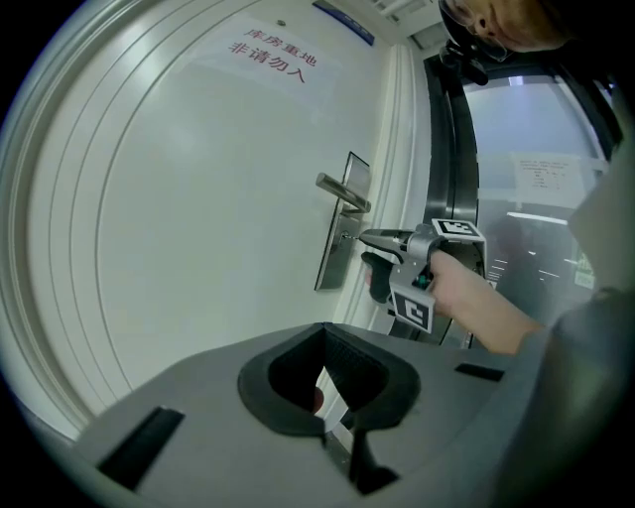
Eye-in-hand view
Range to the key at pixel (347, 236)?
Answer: 34 cm.
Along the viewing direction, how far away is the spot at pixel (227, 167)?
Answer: 21 cm.
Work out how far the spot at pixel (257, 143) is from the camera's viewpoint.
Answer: 22 cm.
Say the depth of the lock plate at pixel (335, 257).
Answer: 34 cm.
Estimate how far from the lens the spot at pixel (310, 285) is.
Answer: 32 cm.
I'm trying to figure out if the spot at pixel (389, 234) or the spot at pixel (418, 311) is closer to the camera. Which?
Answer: The spot at pixel (418, 311).
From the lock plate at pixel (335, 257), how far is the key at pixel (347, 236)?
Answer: 6 cm.
